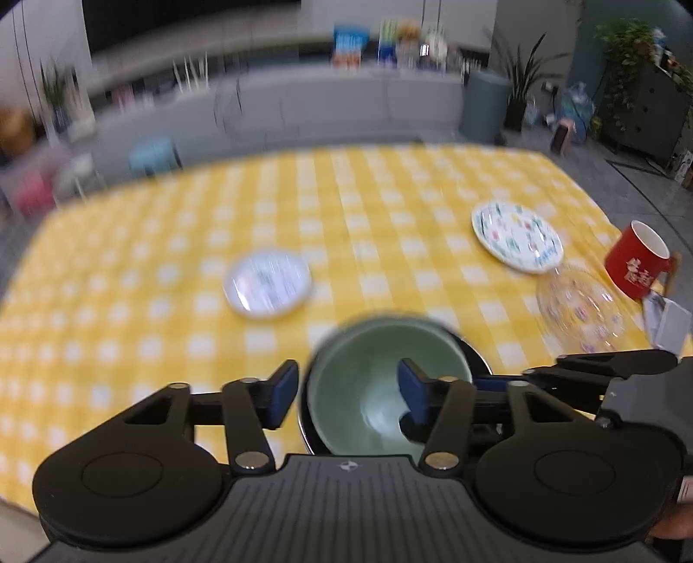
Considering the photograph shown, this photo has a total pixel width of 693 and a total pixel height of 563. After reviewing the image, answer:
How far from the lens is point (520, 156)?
0.599m

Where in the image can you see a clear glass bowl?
(581,312)

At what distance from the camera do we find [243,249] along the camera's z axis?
394 millimetres

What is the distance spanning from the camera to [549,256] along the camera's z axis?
1.287ft

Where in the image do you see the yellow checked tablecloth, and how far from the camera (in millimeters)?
(173, 277), 365 millimeters

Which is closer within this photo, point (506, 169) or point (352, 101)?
point (506, 169)

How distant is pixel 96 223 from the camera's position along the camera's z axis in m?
0.445

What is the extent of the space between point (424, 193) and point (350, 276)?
8.16 inches

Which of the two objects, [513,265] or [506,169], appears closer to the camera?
[513,265]

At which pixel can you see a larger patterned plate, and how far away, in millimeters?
[518, 236], 416 millimeters

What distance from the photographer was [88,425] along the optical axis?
0.236 m

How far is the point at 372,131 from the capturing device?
155.1cm

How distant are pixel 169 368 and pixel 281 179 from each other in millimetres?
340

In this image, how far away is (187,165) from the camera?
53.32 inches

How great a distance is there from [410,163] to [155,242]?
1.440 ft

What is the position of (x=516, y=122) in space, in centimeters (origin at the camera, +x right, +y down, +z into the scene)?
(106.4, -105.1, 165.1)

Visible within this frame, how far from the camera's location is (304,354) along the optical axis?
30.5 cm

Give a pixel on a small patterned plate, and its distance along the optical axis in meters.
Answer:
(267,284), 0.356 meters

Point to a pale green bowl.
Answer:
(368,381)

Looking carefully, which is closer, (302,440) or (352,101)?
(302,440)

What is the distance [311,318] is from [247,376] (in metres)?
0.088

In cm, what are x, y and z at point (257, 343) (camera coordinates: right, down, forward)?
(-8.9, 5.4, 31.1)

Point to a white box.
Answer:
(667, 321)
